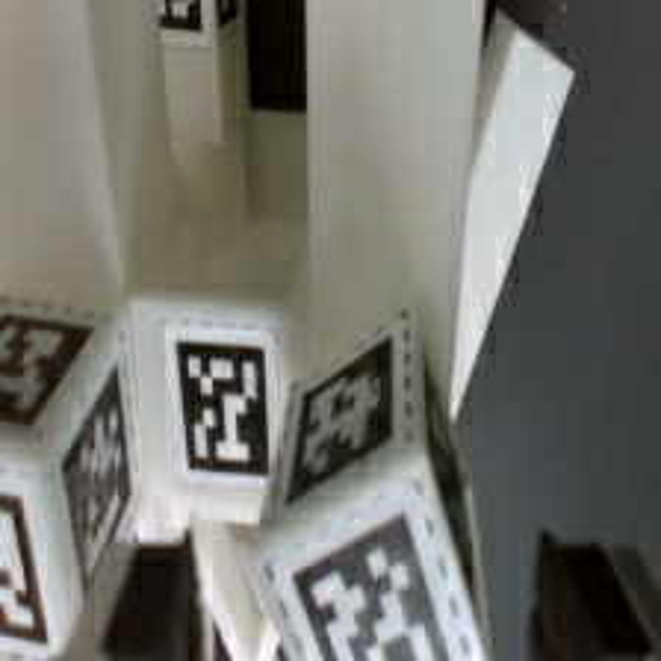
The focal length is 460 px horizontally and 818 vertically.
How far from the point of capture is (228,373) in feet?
0.34

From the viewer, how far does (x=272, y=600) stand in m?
0.08

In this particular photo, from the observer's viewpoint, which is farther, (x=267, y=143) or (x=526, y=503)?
(x=526, y=503)

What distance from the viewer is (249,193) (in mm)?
181

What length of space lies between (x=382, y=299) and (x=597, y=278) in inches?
5.55

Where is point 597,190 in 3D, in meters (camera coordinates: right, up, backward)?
(0.104, 0.030, -0.185)

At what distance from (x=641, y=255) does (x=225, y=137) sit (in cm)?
16.7

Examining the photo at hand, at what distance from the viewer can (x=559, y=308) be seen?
0.655 feet

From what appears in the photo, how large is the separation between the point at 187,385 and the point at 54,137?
1.50 inches

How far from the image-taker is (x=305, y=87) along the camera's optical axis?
7.31 inches

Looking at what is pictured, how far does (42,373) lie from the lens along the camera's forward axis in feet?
0.29

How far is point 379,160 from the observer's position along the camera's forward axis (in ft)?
0.29

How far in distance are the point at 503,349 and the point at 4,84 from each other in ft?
0.60

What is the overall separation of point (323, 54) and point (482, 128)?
8.9 cm

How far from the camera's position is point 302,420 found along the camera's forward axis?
8.9cm

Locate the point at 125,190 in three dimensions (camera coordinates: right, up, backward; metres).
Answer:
(-0.045, 0.016, -0.099)

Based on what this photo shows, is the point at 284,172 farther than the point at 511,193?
Yes

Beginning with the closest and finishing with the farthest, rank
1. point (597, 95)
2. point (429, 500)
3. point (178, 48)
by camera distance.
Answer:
point (429, 500) → point (178, 48) → point (597, 95)

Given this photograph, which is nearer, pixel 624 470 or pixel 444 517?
pixel 444 517

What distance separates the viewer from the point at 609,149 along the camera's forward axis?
18.1 cm

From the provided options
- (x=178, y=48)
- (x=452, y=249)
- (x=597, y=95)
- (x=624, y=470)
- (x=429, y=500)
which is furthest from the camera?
(x=624, y=470)

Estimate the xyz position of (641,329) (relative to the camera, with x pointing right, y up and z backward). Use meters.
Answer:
(0.130, -0.001, -0.199)

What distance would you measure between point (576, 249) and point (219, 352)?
0.509ft
